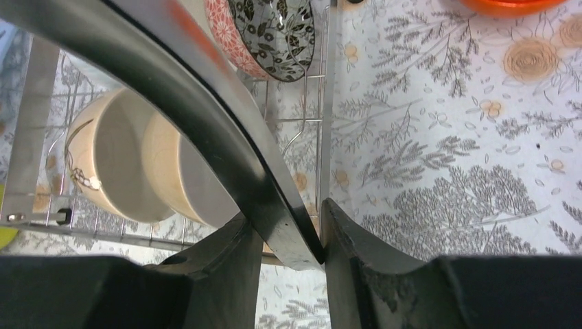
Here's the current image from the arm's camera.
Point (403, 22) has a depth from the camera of 29.3 cm.
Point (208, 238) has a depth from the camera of 9.4 cm.
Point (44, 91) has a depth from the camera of 43.2 cm.
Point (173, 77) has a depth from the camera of 6.1 cm.
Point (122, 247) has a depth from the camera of 36.1 cm.
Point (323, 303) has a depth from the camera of 27.7 cm.
